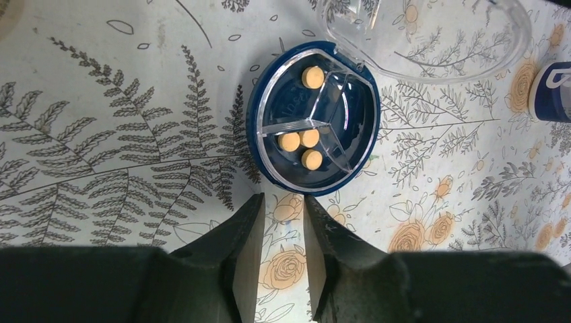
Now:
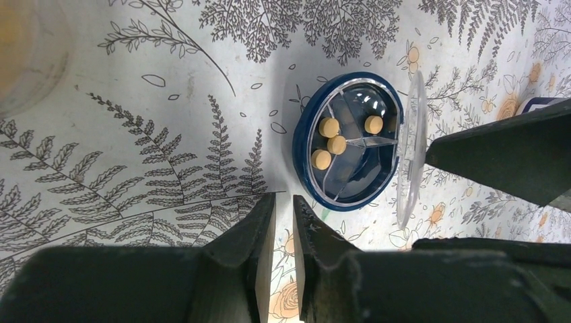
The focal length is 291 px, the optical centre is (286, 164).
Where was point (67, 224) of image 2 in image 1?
[36, 177]
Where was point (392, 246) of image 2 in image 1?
[393, 220]
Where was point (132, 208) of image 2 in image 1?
[105, 163]
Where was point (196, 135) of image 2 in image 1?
[171, 88]
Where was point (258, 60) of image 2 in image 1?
[235, 9]
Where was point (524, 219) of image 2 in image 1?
[544, 198]
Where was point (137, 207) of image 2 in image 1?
[110, 163]
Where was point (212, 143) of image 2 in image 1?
[188, 98]
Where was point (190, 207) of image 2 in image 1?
[168, 165]
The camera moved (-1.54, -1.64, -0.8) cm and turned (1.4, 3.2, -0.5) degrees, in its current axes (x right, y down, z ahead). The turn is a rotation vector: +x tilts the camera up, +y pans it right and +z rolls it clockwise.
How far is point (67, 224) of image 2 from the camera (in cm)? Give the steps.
In image 1: (36, 177)
Lens distortion: small
Without the rotation = (36, 177) rotated by (-1.4, -3.2, 0.5) degrees = (6, 183)
Disparity in x = 6 - 67 = -61 px
Pixels from centre = 6 - 286 = -280 px
Depth = (focal length * move right - pixels from centre * move ahead) / disparity = (291 * (-1.54) - (-280) * (-0.8)) / (-61) = (-448.14 - 224) / (-61) = -672.14 / (-61) = 11.0 cm
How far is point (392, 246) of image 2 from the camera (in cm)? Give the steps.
In image 1: (393, 220)
Lens distortion: small
Without the rotation = (393, 220) rotated by (-1.4, -3.2, 0.5) degrees = (375, 227)
Disparity in y = 227 - 246 = -19 px
Pixels from centre = 227 - 164 = 63 px
Depth = (focal length * move down - pixels from centre * move ahead) / disparity = (291 * (-1.64) - 63 * (-0.8)) / (-19) = (-477.24 - (-50.4)) / (-19) = -426.84 / (-19) = 22.5 cm
